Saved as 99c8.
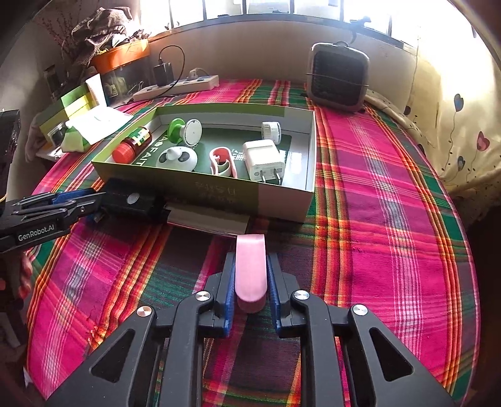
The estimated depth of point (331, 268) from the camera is 5 inches.
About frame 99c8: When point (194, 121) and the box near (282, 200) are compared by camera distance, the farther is point (194, 121).
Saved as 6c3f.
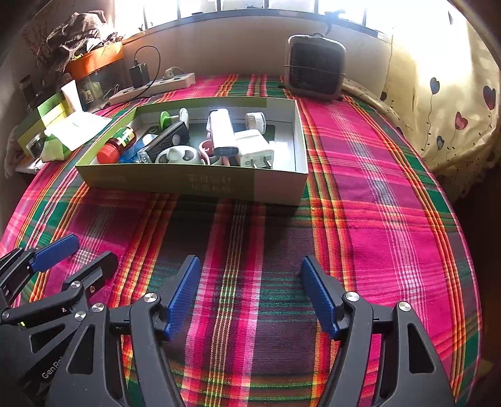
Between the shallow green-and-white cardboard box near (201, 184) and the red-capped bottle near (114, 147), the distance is 5 inches.
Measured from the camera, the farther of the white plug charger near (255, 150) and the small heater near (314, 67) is the small heater.
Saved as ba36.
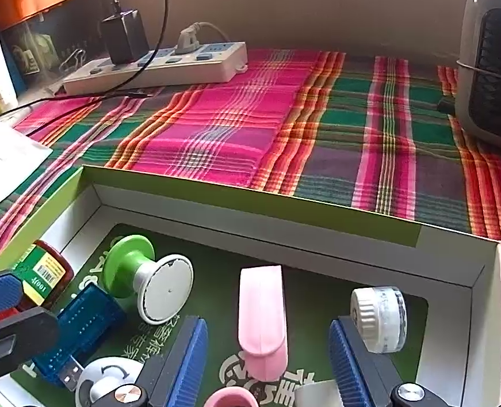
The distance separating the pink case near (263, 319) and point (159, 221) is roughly 4 inches.
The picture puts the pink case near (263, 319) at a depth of 5 inches.
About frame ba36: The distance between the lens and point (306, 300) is 6 inches.
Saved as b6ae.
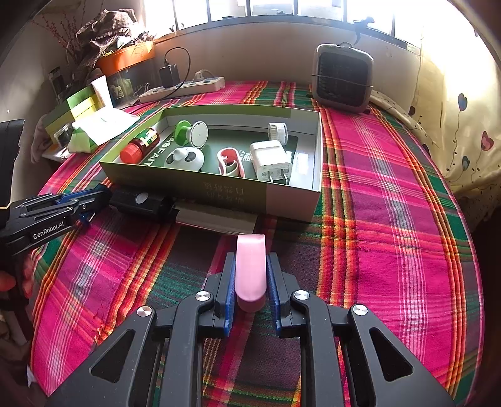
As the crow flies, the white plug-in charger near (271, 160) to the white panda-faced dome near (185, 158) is 3 inches.
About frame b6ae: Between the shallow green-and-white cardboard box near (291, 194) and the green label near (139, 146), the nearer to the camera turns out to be the shallow green-and-white cardboard box.
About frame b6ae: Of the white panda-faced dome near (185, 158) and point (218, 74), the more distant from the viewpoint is point (218, 74).
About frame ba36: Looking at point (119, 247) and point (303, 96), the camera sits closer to point (119, 247).
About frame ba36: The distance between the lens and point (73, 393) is 5 inches.
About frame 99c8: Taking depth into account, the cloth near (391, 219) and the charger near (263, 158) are 5 inches apart.
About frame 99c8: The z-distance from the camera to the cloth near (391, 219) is 6 inches.
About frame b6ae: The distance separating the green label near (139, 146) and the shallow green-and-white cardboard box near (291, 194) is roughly 8 inches.
